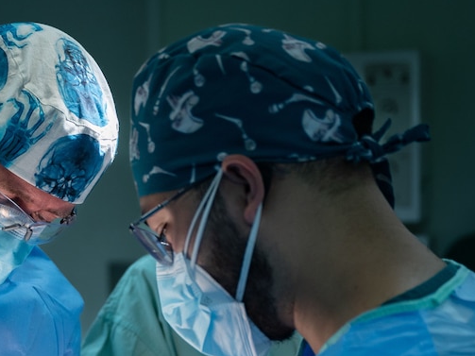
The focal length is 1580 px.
Question: The length of the dark navy patterned scrub cap at (252, 109) is what (metres)?
Answer: 0.31

Question: Camera distance of the dark navy patterned scrub cap at (252, 109) (metres)?
Answer: 1.62

